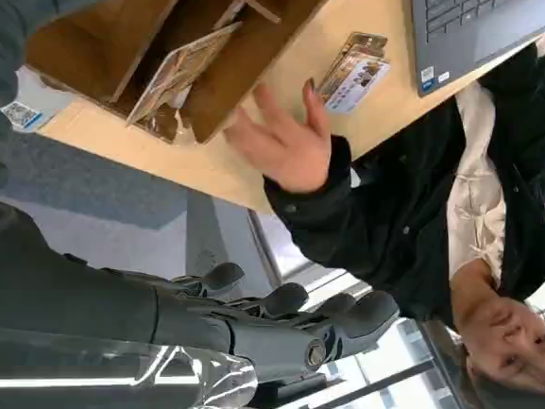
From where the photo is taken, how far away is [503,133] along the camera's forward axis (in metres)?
0.850

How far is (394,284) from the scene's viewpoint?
2.708 ft

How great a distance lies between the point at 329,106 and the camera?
0.536 metres

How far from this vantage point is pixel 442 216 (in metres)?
0.808

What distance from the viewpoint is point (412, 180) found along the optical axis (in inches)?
30.90

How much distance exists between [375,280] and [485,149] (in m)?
0.351

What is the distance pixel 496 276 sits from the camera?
33.11 inches

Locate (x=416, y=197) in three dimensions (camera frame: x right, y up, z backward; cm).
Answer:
(28.0, 1.3, -78.7)

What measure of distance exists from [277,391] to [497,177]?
82.4 centimetres

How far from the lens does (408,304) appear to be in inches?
33.56

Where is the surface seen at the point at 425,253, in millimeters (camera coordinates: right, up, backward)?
(307, -99, -810)

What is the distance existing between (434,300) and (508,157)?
1.135 feet

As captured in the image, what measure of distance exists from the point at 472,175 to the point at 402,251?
21.5 cm

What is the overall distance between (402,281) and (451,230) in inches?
5.78

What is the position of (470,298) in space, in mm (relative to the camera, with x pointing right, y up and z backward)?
(392, -187, -792)

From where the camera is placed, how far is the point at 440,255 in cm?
81.8

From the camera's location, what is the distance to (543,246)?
866mm
